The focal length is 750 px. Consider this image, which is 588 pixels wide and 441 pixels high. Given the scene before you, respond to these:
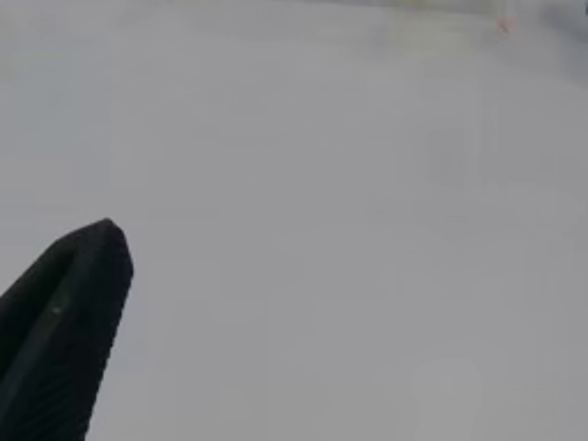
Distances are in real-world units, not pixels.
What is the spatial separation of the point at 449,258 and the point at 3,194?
20.8cm

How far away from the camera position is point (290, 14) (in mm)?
518

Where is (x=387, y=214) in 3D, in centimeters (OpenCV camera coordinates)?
(4.5, -0.2, 35.0)

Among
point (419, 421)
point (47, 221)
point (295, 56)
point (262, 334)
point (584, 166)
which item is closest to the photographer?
point (419, 421)

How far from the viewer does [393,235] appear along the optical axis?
13.37 inches

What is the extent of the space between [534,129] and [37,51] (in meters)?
0.30

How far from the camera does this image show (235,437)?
25.4 centimetres

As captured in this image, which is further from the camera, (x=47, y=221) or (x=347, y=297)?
(x=47, y=221)

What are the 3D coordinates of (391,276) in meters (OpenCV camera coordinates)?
(0.043, 0.024, 0.318)

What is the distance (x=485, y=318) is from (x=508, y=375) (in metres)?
0.03

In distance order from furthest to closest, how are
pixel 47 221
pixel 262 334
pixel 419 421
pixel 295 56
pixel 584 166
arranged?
pixel 295 56 > pixel 584 166 > pixel 47 221 > pixel 262 334 > pixel 419 421

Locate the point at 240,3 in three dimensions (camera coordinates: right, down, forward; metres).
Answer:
(-0.035, -0.148, 0.529)

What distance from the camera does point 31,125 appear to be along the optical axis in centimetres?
40.7

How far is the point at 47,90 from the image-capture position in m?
0.43

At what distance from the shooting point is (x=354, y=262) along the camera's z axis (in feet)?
1.06

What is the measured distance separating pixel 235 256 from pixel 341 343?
6.7cm

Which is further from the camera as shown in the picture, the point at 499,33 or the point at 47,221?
the point at 499,33

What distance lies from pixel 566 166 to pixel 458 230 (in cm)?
8.6

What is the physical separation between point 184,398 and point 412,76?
263 millimetres

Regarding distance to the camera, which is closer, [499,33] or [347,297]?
[347,297]

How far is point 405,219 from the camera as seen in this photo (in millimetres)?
349

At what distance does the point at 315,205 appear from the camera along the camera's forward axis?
1.169 feet

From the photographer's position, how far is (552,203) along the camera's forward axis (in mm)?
359
